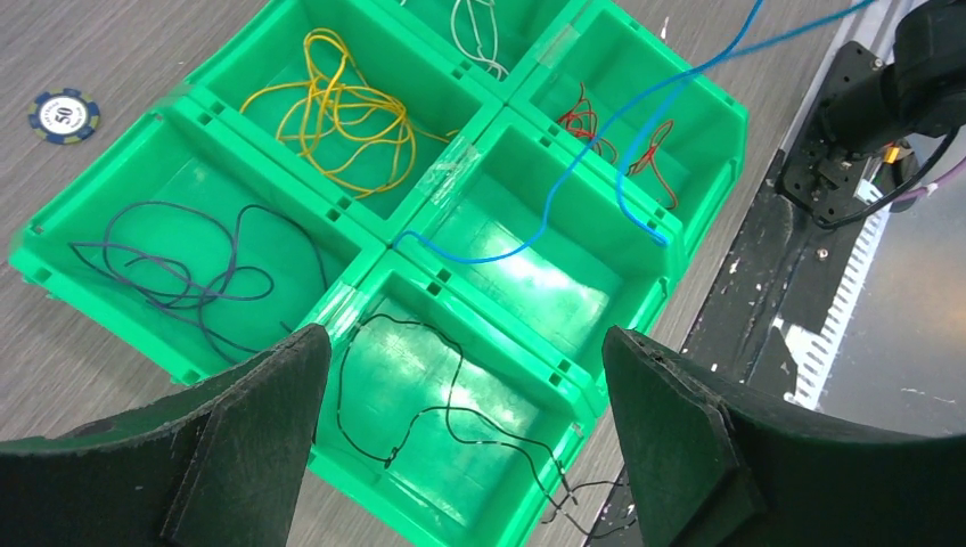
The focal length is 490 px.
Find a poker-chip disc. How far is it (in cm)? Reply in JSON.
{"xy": [65, 111], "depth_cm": 32.9}
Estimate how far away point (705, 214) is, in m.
0.386
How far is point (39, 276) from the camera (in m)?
0.242
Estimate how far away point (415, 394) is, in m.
0.344
